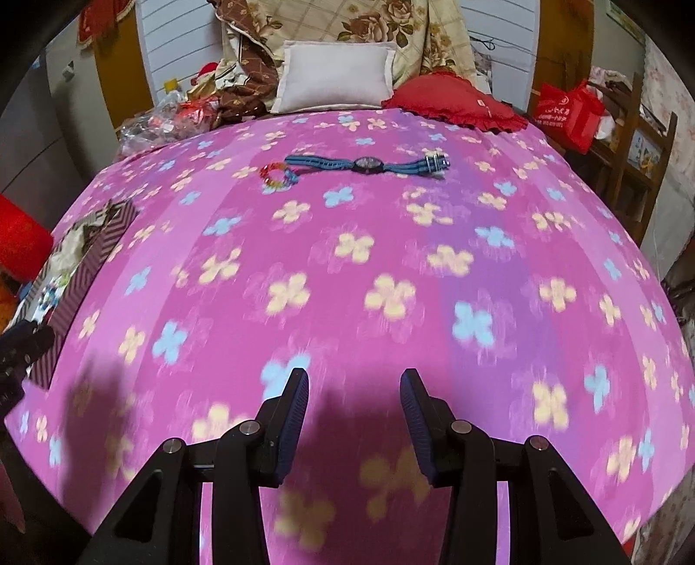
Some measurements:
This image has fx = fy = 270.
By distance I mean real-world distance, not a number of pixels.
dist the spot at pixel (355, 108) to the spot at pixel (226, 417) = 0.909 m
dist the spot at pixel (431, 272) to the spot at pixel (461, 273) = 0.029 m
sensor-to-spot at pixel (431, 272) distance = 0.227 m
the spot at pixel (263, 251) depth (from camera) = 0.251 m
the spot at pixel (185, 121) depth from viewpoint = 0.639 m
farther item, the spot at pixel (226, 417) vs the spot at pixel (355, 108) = the spot at pixel (355, 108)
